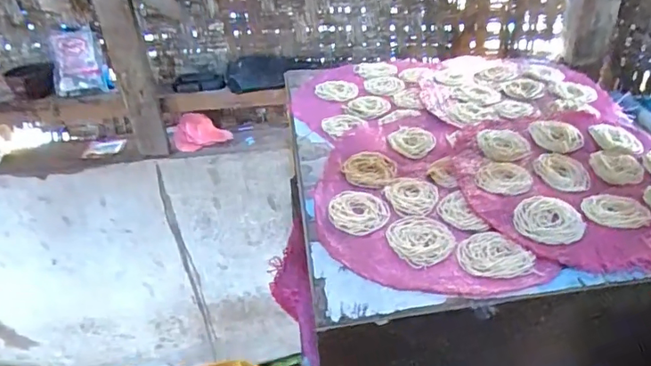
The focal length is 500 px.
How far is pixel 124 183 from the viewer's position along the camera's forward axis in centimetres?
115.3

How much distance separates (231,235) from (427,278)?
2.751 ft

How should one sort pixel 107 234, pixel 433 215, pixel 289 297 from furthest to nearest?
pixel 107 234 → pixel 289 297 → pixel 433 215

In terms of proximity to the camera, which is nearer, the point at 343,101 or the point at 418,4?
the point at 343,101

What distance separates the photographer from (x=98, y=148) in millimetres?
1177

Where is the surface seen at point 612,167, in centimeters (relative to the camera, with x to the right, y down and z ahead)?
(38.1, -2.0, 63.1)

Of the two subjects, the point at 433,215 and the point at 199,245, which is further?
the point at 199,245

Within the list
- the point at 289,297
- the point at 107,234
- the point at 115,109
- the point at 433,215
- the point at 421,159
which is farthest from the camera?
the point at 107,234

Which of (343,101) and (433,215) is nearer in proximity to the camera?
(433,215)

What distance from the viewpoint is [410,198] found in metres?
0.61

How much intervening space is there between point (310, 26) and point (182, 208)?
0.52m

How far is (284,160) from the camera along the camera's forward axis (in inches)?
45.29

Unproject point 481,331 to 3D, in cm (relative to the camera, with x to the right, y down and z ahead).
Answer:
(16.0, 15.2, 50.3)

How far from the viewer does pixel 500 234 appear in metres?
0.54

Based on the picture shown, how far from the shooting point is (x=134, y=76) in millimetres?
1025

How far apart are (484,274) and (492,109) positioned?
352mm

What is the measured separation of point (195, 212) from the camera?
3.989 ft

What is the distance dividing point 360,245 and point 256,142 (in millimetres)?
642

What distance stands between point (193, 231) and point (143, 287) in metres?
0.23

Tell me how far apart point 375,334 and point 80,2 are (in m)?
0.94

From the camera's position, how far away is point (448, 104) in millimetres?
786

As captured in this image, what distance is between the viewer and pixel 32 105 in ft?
3.61

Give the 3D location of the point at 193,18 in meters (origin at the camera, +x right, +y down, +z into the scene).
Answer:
(-0.281, -0.355, 1.098)
